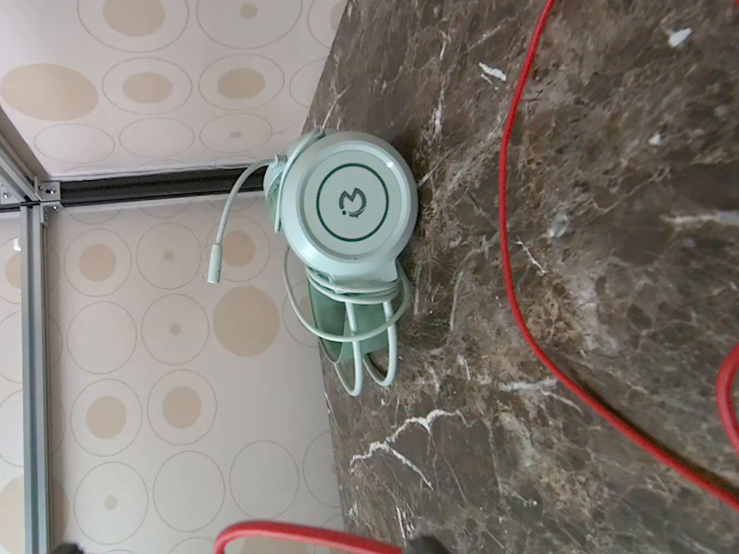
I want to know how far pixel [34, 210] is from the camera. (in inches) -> 25.3 inches
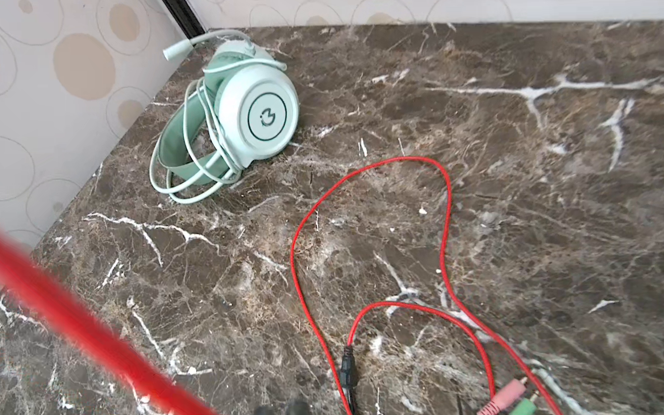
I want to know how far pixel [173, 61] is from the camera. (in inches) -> 28.0 inches
